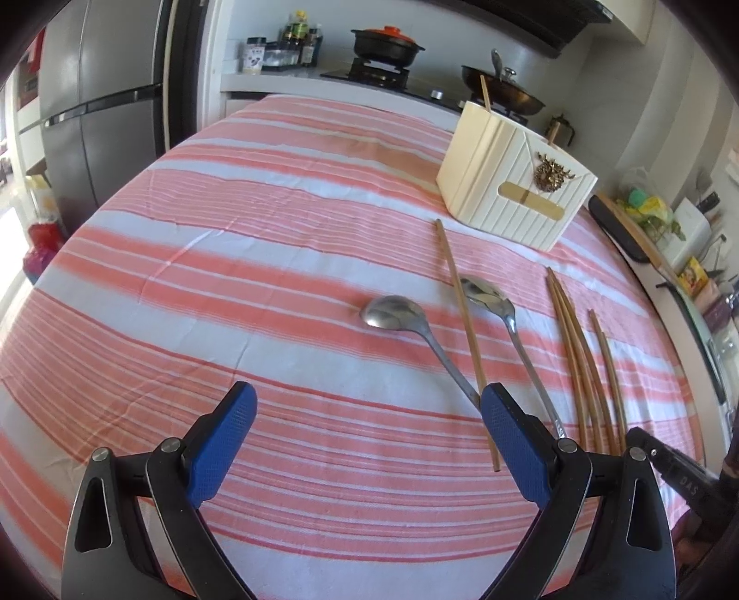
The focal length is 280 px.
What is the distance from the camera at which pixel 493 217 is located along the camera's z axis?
28.1 cm

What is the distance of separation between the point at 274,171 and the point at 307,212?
8.5 cm

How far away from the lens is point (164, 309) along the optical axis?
0.14m

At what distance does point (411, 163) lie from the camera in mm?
368

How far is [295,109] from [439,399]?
22.33 inches

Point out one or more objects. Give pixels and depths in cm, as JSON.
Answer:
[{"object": "striped tablecloth", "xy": [221, 286], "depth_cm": 16.6}, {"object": "single chopstick", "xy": [470, 332], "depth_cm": 19.1}]

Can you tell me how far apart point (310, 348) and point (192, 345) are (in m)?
0.07

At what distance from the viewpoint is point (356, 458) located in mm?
122

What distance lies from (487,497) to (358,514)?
71 millimetres

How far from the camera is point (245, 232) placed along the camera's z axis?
0.20 m

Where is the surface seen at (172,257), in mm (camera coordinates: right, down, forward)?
(-139, -34, 169)

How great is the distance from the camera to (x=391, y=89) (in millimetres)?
606

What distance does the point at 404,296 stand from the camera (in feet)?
0.65

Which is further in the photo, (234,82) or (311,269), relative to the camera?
(234,82)

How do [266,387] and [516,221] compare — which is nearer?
[266,387]

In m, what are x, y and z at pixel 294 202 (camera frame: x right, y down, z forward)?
(-0.065, -0.094, 0.241)

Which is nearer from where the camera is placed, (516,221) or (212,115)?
(516,221)

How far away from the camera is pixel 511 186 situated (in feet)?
0.82
